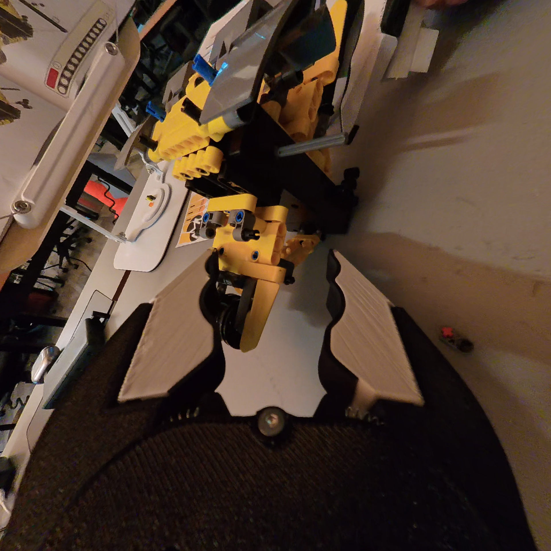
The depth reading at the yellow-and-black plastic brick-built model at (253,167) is 11.0 centimetres.
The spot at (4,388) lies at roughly 156.1 centimetres from the camera.
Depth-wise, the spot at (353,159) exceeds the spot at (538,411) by 9.9 centimetres.
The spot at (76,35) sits 23.1 centimetres from the camera.
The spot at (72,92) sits 23.0 centimetres from the camera.
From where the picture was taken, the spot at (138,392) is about 6.1 centimetres away.
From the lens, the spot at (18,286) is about 118.2 centimetres away.
